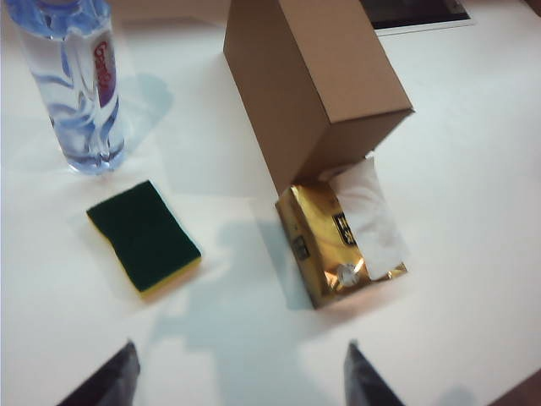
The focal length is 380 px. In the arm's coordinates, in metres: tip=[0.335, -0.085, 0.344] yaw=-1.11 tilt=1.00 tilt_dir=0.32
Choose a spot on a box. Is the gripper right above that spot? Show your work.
Box: at (324, 96)
Spot straight below the gripper: (190, 391)
Gap right in the image ~ 0.078 m
Gap up in the image ~ 0.226 m
Image right, in the arm's axes = (cos(yaw), sin(yaw)) = (cos(-1.11), sin(-1.11)) = (0.445, -0.896)
Image up, in the arm's axes = (-sin(yaw), cos(yaw)) = (0.896, 0.445)
Move = gap right * image right + gap up * image up = 0.078 * (0.445, -0.896) + 0.226 * (0.896, 0.445) = (0.237, 0.031) m
Target = tip + move = (0.335, -0.085) + (0.237, 0.031) = (0.572, -0.054) m
Distance to move = sqrt(0.237**2 + 0.031**2) = 0.239 m
Lined up (within 0.02 m)? 0.239 >= 0.02, so no
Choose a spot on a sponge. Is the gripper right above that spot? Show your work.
Sponge: at (150, 244)
Spot straight below the gripper: (190, 391)
Gap right in the image ~ -0.058 m
Gap up in the image ~ 0.129 m
Image right, in the arm's axes = (cos(yaw), sin(yaw)) = (cos(-1.11), sin(-1.11)) = (0.445, -0.896)
Image up, in the arm's axes = (-sin(yaw), cos(yaw)) = (0.896, 0.445)
Move = gap right * image right + gap up * image up = -0.058 * (0.445, -0.896) + 0.129 * (0.896, 0.445) = (0.090, 0.109) m
Target = tip + move = (0.335, -0.085) + (0.090, 0.109) = (0.425, 0.024) m
Distance to move = sqrt(0.090**2 + 0.109**2) = 0.141 m
Lined up (within 0.02 m)? 0.141 >= 0.02, so no
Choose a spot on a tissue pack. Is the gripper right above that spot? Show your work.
Tissue pack: at (330, 258)
Spot straight below the gripper: (190, 391)
Gap right in the image ~ 0.125 m
Gap up in the image ~ 0.126 m
Image right, in the arm's axes = (cos(yaw), sin(yaw)) = (cos(-1.11), sin(-1.11)) = (0.445, -0.896)
Image up, in the arm's axes = (-sin(yaw), cos(yaw)) = (0.896, 0.445)
Move = gap right * image right + gap up * image up = 0.125 * (0.445, -0.896) + 0.126 * (0.896, 0.445) = (0.169, -0.056) m
Target = tip + move = (0.335, -0.085) + (0.169, -0.056) = (0.504, -0.141) m
Distance to move = sqrt(0.169**2 + (-0.056)**2) = 0.178 m
Lined up (within 0.02 m)? 0.178 >= 0.02, so no
